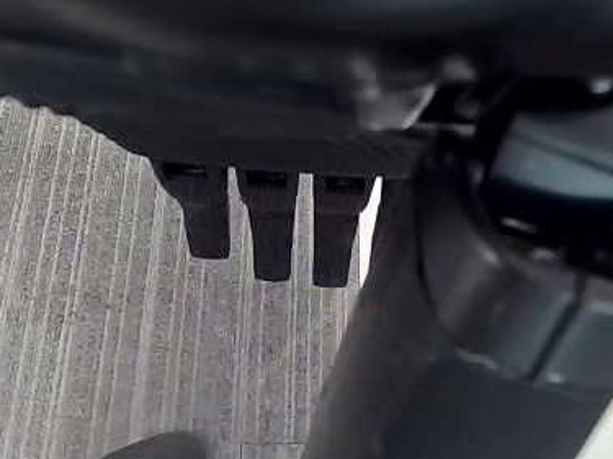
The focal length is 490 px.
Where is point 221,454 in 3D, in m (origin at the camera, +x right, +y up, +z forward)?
(-0.106, -0.279, 0.596)

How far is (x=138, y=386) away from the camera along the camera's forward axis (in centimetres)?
60.2

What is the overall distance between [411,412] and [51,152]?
0.727 meters

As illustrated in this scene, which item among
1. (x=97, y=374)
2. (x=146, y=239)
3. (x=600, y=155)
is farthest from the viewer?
(x=146, y=239)

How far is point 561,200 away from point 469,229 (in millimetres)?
13

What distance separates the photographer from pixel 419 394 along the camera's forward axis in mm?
58

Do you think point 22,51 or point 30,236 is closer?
point 22,51

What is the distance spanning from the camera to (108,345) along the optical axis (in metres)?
0.611

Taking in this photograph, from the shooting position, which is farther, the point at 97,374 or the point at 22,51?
the point at 97,374

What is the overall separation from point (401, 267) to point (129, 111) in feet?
0.129

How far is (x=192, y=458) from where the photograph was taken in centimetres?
57.9

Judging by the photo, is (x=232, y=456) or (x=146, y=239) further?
(x=146, y=239)

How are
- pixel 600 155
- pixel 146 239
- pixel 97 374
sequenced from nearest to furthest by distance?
pixel 600 155
pixel 97 374
pixel 146 239

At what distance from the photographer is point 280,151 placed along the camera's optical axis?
0.301 ft

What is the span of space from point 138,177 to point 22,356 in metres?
0.269

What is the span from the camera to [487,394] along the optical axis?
2.15 inches

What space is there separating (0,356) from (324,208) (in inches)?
23.23

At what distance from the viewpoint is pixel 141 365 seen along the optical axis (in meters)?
0.613

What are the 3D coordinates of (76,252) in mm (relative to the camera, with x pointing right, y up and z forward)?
(-288, -31, 645)

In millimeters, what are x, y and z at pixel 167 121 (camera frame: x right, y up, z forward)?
(-18, 14, 69)

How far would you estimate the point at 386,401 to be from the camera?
6.1cm

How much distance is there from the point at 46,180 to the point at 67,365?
0.240 metres

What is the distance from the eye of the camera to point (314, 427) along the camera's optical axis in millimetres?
77
